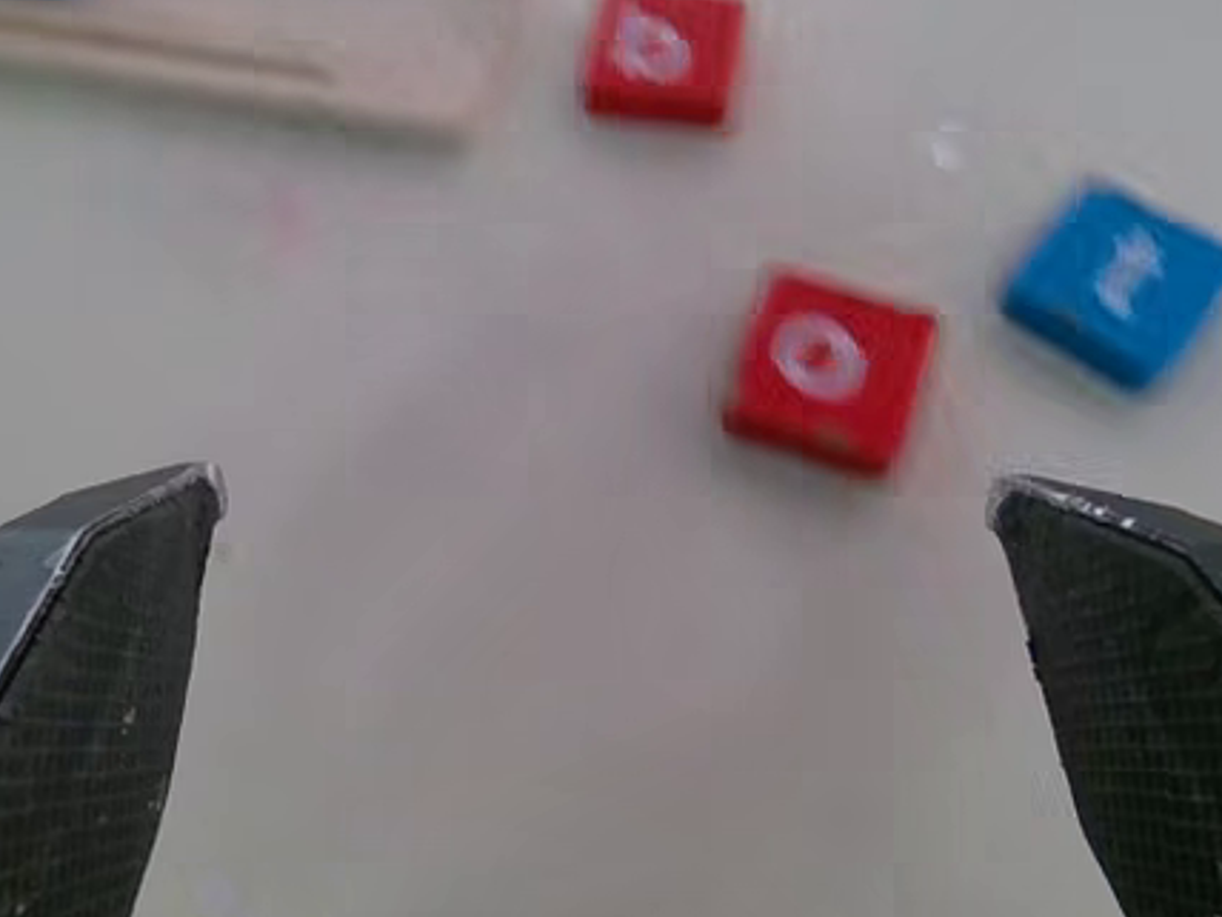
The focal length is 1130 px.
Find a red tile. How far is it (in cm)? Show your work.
Pixel: (835, 358)
Opposite edges: (744, 346), (914, 397)
Size in pixels = √((914 − 744)² + (397 − 346)²) = 177 px
Actual size ≈ 2.9 cm
Distance = focal length × actual size / size in pixels = 1130 × 2.9 / 177 = 18.5 cm
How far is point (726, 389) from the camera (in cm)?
19.7
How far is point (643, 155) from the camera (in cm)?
22.2
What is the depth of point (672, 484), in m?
0.19
